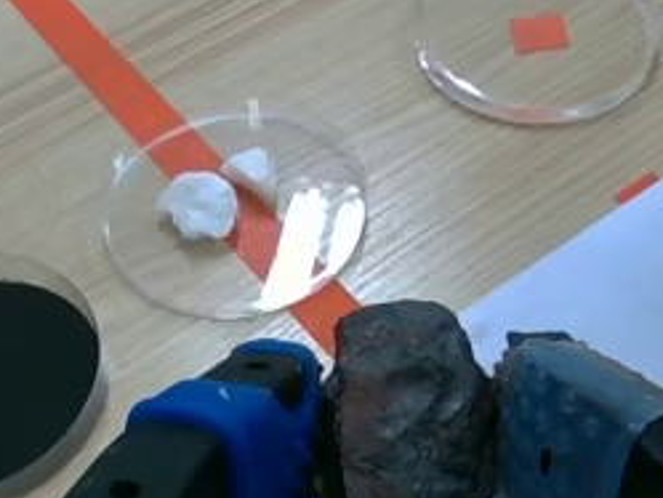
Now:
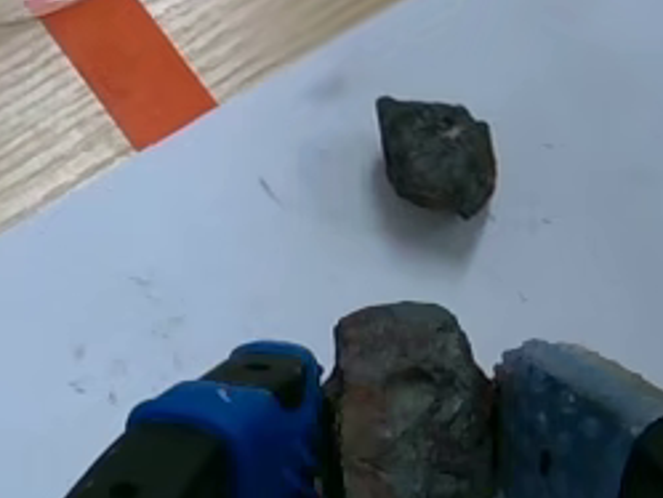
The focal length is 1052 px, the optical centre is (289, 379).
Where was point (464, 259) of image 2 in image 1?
hidden
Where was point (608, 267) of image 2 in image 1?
out of view
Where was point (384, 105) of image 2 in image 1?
[512, 336]
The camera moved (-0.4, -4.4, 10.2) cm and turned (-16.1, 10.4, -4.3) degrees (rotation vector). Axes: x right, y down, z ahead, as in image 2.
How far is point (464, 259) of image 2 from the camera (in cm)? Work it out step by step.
Same point in image 1: hidden, so can't triangulate
Estimated depth: about 21.5 cm
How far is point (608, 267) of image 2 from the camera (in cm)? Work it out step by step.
Same point in image 1: out of view, so can't triangulate
Estimated depth: about 21.9 cm
